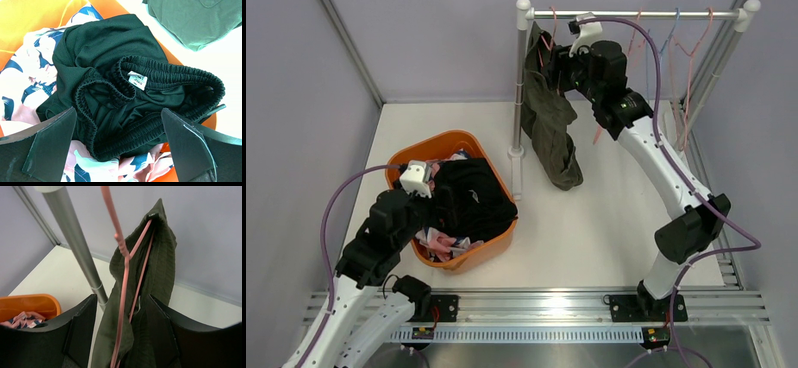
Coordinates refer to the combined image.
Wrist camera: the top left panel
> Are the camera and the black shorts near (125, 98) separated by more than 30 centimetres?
no
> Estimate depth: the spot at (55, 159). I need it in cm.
10.2 centimetres
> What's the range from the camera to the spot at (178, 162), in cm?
10.7 centimetres
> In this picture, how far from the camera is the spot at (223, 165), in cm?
6.2 centimetres
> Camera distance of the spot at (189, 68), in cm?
20.0 centimetres
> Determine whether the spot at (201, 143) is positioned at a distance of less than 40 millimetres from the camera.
no
